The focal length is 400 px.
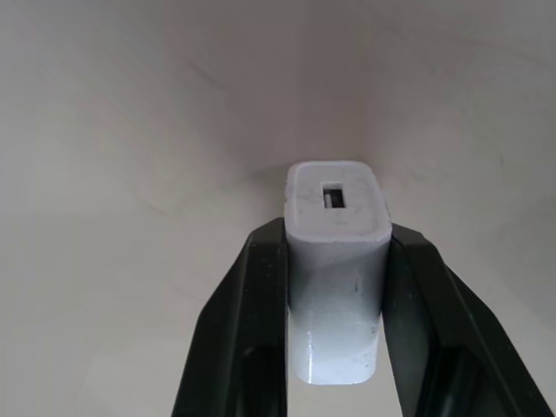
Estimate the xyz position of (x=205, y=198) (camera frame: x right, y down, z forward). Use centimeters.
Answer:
(-2.2, -0.3, 12.2)

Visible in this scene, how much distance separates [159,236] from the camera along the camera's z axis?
0.429ft

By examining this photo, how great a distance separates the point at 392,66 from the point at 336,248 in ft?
0.166

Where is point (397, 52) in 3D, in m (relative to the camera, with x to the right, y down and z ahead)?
(0.030, -0.039, 0.096)

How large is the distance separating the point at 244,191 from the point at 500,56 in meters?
0.077

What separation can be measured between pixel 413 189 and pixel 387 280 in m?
0.041

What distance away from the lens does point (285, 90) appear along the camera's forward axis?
0.102 meters

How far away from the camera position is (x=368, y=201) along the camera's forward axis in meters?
0.088

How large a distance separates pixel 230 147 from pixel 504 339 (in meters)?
0.080

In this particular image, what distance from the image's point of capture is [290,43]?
9.6 centimetres

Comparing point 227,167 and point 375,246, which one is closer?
point 375,246

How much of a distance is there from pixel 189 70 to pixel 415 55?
5.7cm

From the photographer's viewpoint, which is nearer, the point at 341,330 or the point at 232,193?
the point at 341,330

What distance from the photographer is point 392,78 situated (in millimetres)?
99

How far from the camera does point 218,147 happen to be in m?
0.112

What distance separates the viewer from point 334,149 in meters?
0.111

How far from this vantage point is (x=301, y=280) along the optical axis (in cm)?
8.5

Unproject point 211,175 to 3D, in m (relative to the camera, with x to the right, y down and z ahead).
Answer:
(-0.020, -0.010, 0.117)

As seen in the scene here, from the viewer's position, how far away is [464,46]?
3.71 inches

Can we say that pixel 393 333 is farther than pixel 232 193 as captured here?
No
